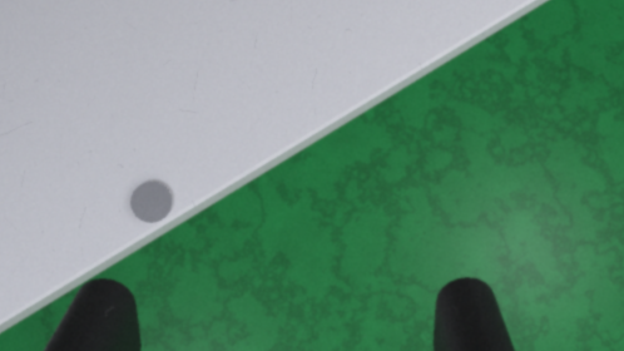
### Checking: how far is the coin at (152, 202) from my camera right now? [metres]
0.422

### point (350, 271) further than 0.6 m from cam
yes

### So is point (88, 88) further from the camera than 0.64 m, would you say?
no

### What's the z-distance of point (228, 240) from the camera? [metres]
1.105

### Please report the distance between the lens and point (262, 288). [metres]
1.095

### Point (262, 288) is how far from the coin at (152, 202)? [metres]
0.689

### Does point (396, 23) appear closer to the camera than point (338, 275) in this picture?
yes

### From the camera, how far is point (566, 262)? [metres]
1.096

